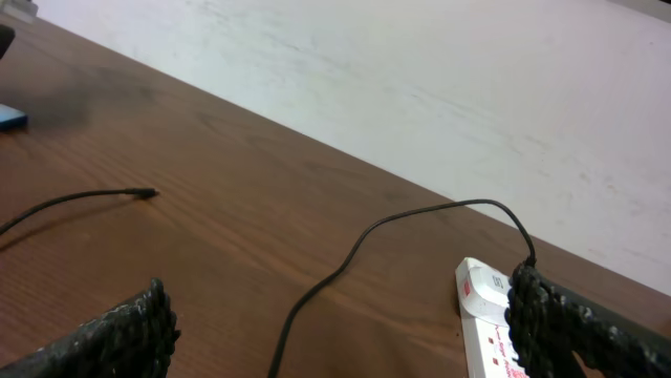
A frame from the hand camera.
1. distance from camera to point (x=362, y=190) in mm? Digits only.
530
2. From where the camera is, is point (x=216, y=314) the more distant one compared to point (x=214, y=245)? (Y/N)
N
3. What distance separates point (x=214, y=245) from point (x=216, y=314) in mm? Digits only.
79
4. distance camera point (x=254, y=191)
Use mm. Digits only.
430
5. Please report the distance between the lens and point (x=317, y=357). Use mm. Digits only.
268
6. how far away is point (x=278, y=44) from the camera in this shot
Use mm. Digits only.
577
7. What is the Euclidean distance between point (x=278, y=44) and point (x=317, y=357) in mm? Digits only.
493
